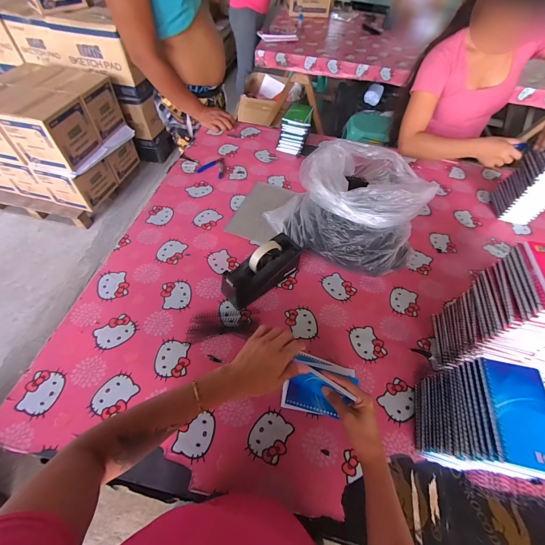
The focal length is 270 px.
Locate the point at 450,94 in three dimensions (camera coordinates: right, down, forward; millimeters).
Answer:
(605, -605, 929)

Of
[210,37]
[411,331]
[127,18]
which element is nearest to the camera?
[411,331]

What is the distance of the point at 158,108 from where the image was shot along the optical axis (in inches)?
47.91

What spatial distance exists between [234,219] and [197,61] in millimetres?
715

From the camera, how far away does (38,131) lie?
154.8 centimetres

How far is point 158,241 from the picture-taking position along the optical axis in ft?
2.601

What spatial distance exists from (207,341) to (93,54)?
2.494 m

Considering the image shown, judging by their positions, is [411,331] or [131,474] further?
[411,331]

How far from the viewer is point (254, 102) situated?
2.178m

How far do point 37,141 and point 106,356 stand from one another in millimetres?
1843

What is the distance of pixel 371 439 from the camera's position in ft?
1.409

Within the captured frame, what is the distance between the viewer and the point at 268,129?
1.192 m

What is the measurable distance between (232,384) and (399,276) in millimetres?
564

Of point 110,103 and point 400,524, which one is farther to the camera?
point 110,103

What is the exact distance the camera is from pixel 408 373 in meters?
0.620

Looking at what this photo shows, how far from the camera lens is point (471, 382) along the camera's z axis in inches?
16.42

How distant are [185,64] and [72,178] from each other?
1169 millimetres

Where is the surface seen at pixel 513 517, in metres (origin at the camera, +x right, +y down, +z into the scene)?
(0.433, 0.439, 0.490)

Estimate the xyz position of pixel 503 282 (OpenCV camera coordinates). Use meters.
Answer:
(0.409, 0.018, 0.485)

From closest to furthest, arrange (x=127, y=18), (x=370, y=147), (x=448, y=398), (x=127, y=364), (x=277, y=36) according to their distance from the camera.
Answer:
(x=448, y=398) < (x=127, y=364) < (x=370, y=147) < (x=127, y=18) < (x=277, y=36)

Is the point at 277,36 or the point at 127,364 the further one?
the point at 277,36

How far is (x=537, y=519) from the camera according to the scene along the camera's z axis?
19.16 inches

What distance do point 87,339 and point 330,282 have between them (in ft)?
1.964
